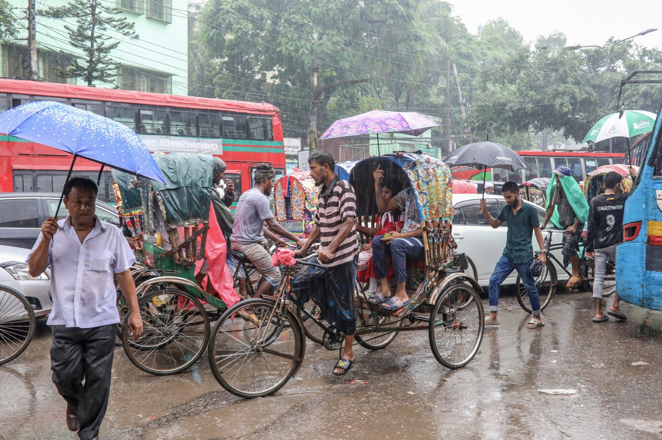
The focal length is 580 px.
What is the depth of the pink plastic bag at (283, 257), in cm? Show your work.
Edge pixels: (271, 261), (296, 261)
Physical size ≈ 18.7 cm
Apparent size = 296 − 271 = 25 px
Distance from the camera = focal length × physical size ÷ apparent size = 580 × 18.7 ÷ 25 = 433.8 cm
